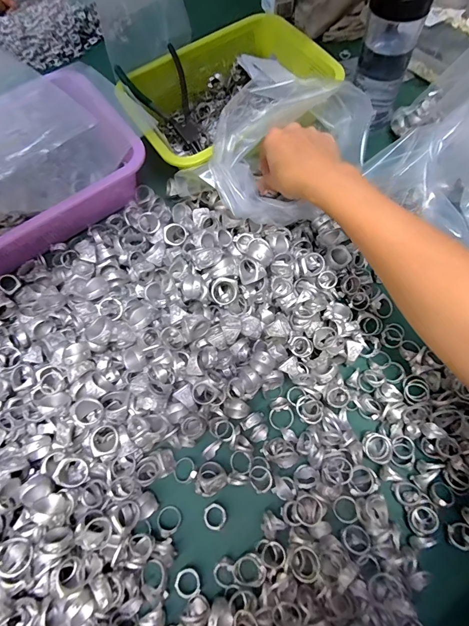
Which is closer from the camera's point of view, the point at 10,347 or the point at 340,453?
the point at 340,453

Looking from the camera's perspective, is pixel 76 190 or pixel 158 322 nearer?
pixel 158 322

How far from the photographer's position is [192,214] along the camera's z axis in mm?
443

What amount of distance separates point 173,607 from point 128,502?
0.319 ft

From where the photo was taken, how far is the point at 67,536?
0.945 feet

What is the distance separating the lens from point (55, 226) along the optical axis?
1.395 feet

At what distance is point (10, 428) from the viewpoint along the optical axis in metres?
0.327

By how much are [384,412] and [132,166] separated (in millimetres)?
397

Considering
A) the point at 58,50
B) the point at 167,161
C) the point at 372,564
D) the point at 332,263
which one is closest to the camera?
the point at 372,564

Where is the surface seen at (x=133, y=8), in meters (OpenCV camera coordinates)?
(-0.188, -0.567, 0.662)

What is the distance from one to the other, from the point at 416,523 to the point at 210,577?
0.191m

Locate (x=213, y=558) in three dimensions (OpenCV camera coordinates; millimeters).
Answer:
(-19, 224, 324)

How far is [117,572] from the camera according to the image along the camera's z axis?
30.1 centimetres

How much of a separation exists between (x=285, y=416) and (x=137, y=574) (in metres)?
0.192

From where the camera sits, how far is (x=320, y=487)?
32.8 cm

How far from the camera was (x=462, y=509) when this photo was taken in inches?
12.50

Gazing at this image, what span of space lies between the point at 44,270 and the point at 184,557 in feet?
1.166

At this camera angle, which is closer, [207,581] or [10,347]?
[207,581]

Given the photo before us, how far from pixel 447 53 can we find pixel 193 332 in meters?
0.603

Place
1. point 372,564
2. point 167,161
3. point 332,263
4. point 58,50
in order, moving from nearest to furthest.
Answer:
point 372,564, point 332,263, point 167,161, point 58,50

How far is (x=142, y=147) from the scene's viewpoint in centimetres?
42.8

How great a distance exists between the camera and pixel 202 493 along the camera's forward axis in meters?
0.338

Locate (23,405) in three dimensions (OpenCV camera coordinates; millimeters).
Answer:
(-205, 90, 345)
